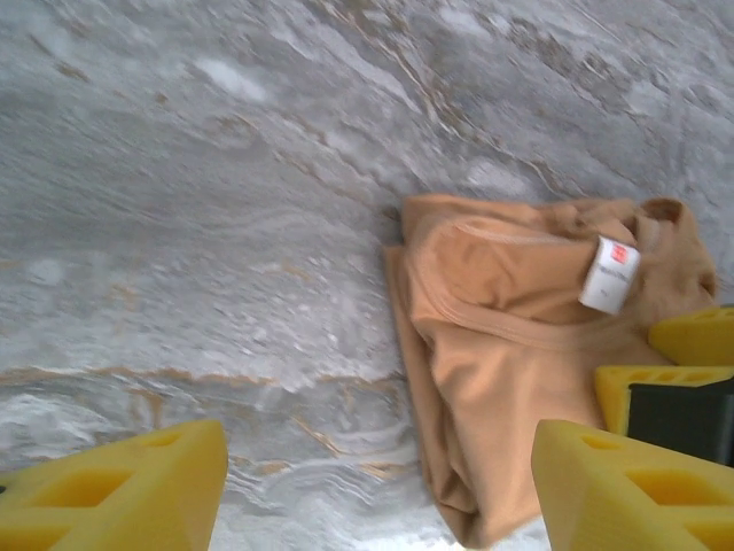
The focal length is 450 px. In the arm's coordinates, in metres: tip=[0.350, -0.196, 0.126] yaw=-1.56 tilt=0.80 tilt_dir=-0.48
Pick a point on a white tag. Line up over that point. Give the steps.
White tag: at (610, 278)
Spot straight below the gripper: (266, 414)
Error right in the picture ≈ 0.154 m
Error up in the picture ≈ 0.063 m
Picture right, in the arm's axes = (cos(yaw), sin(yaw)) = (cos(-1.56), sin(-1.56)) = (0.011, -1.000)
Picture up, in the arm's axes = (-sin(yaw), cos(yaw)) = (1.000, 0.011)
Move = error right × picture right + error up × picture up = 0.154 × (0.011, -1.000) + 0.063 × (1.000, 0.011) = (0.065, -0.153) m
Target = tip + move = (0.350, -0.196) + (0.065, -0.153) = (0.415, -0.349) m
Length of the move = √(0.065² + (-0.153)²) = 0.166 m
Lined up before the move (within 0.02 m)? 0.166 ≥ 0.02, so no
